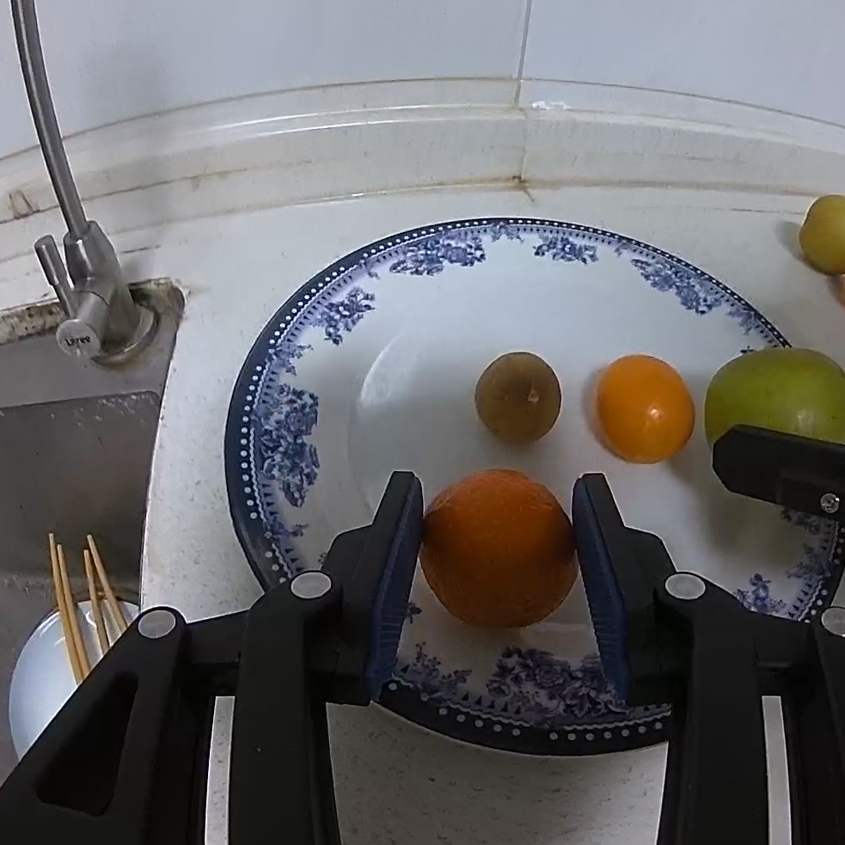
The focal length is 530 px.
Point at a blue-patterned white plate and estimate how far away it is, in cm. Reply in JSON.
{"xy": [418, 285], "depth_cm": 21.3}
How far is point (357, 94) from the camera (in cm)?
24.9
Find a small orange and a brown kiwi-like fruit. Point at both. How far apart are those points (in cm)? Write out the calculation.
Small orange: at (643, 408), depth ≈ 15.4 cm
Brown kiwi-like fruit: at (518, 408), depth ≈ 15.7 cm
Difference across the image ≈ 3.7 cm
Depth difference = 15.7 − 15.4 = 0.3 cm
Distance = √(difference across the image² + depth difference²) = √(3.7² + 0.3²) = 3.7 cm
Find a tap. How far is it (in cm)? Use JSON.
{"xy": [82, 303], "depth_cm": 16.4}
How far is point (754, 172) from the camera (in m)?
0.334
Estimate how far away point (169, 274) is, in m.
0.219
